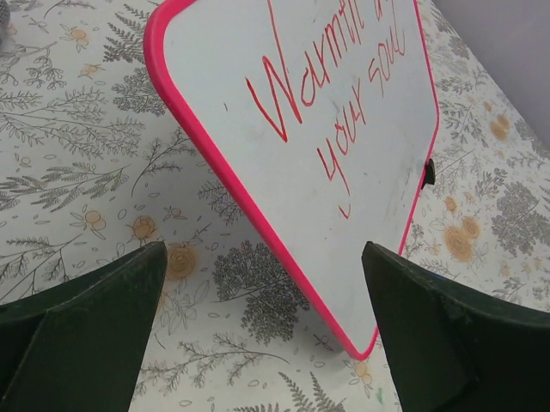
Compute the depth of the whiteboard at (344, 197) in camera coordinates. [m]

0.239 meters

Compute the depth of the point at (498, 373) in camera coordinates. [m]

0.065 meters

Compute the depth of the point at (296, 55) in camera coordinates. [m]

0.193 meters

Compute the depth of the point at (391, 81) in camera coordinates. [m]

0.308 meters

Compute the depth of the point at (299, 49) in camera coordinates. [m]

0.194 meters

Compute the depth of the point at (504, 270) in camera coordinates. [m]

0.420 meters

